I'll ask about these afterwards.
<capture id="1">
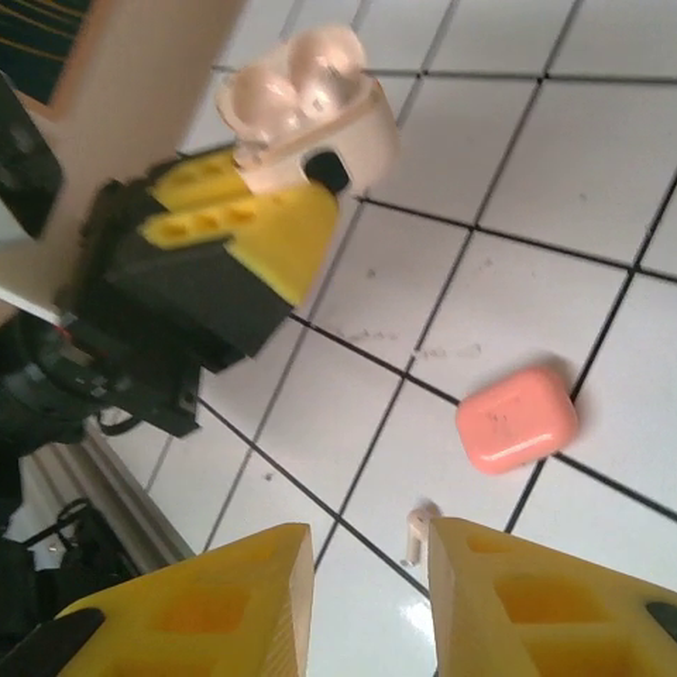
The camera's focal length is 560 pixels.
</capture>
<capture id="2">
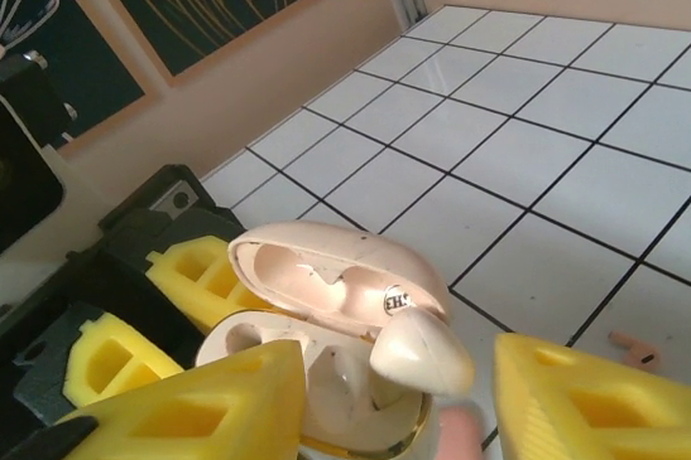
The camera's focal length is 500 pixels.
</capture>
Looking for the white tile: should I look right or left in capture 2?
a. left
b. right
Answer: b
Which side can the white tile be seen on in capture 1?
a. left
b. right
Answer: b
